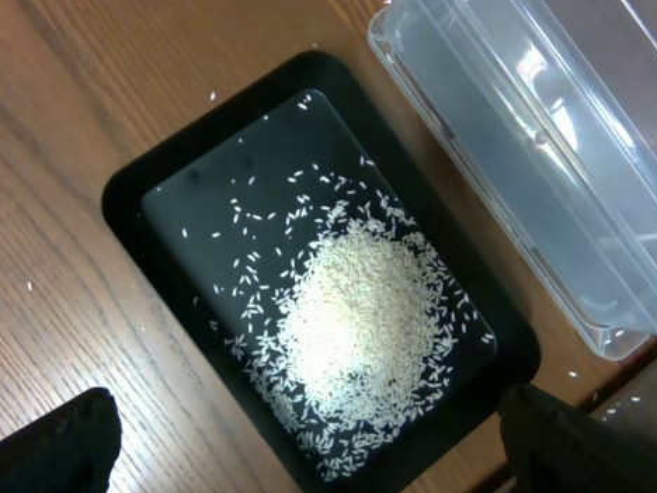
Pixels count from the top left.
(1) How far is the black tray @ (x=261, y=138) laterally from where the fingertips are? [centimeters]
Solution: 3.3 cm to the left.
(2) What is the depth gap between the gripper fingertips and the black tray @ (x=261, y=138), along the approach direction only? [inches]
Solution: About 10.3 in.
